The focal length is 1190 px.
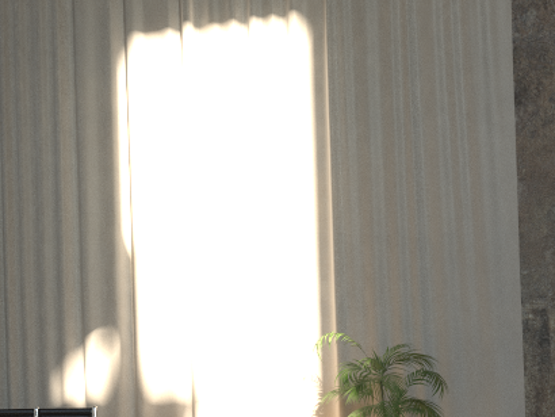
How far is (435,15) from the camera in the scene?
1116 cm

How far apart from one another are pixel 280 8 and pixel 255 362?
131 inches

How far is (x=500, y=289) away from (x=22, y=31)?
17.6 ft

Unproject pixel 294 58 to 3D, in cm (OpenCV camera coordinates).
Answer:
(14, -136, 1141)

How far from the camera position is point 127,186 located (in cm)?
1178

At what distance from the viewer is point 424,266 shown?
10.9m

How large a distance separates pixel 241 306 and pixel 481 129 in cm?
265

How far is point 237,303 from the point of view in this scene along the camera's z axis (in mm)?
11286

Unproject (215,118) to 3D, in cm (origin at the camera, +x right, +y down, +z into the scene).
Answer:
(-60, -85, 1156)

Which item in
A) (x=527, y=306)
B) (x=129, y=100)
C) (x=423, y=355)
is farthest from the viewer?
(x=129, y=100)

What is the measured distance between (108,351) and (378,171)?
10.2 feet

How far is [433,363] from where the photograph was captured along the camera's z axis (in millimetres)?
10023

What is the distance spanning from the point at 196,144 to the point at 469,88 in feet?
8.32

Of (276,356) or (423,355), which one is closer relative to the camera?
(423,355)

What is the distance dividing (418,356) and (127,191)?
345 cm

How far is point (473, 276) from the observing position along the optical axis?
1084 cm

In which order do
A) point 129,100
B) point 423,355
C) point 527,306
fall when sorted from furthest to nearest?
point 129,100 → point 527,306 → point 423,355

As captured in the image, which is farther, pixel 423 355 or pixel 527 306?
pixel 527 306

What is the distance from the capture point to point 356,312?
11044 millimetres

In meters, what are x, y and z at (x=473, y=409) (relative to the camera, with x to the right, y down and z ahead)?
(1.73, 1.79, 10.71)

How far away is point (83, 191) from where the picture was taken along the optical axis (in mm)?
11773

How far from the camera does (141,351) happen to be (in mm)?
11421

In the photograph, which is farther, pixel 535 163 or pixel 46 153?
pixel 46 153
